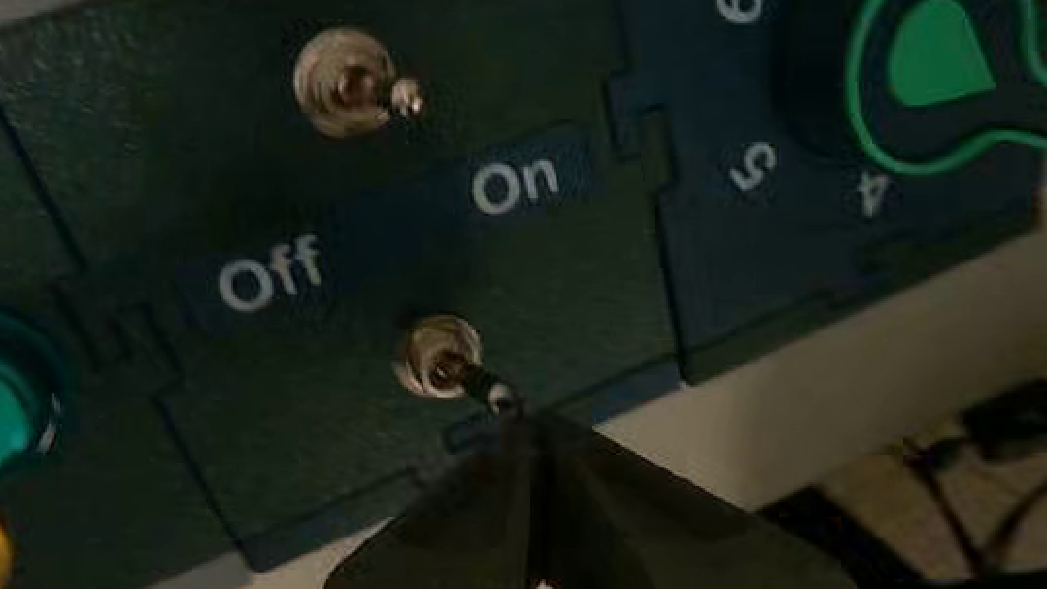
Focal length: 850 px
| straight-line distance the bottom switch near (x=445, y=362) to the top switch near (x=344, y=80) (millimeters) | 55 |
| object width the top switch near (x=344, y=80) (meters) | 0.017 |
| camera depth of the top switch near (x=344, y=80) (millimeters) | 137 |
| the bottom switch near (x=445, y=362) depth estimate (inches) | 6.3 |
